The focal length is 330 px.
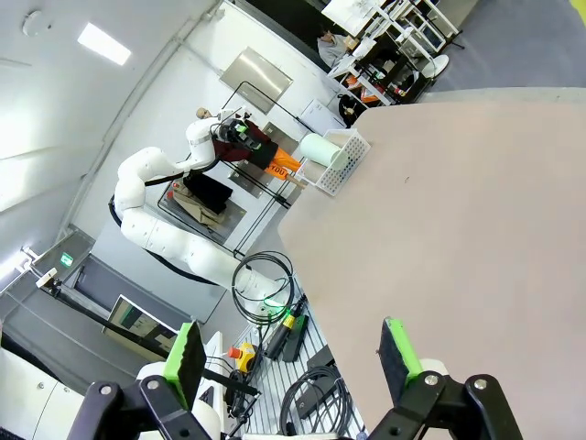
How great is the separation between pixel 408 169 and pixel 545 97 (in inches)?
62.22

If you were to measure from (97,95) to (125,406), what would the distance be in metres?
3.541

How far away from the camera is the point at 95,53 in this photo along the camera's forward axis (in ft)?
7.120

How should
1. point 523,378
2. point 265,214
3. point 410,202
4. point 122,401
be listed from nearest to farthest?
point 122,401
point 523,378
point 410,202
point 265,214

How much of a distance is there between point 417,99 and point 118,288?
4.629m

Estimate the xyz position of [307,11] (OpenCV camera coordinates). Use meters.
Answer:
(0.179, -2.863, 3.681)

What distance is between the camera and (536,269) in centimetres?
32.9

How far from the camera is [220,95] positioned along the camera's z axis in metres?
3.931

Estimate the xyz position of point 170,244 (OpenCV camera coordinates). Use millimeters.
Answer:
(-398, 45, 1024)

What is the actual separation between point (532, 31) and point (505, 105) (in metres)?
2.336

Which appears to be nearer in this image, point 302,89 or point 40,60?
point 40,60

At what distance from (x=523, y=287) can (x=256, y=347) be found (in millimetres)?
930

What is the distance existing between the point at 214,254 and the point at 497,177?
85.1cm

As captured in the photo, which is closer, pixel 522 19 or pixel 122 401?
pixel 122 401

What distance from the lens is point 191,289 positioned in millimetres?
4552

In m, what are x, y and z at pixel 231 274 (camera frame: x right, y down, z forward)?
(-0.207, 0.147, 1.082)

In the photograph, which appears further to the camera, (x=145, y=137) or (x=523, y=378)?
(x=145, y=137)

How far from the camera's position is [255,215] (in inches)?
174.98

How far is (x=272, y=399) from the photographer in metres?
0.887

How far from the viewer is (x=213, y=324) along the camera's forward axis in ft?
13.955

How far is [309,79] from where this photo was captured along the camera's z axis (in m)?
4.017

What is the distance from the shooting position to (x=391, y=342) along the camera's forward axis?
0.387 feet

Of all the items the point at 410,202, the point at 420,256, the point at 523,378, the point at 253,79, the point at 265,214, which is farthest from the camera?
the point at 265,214
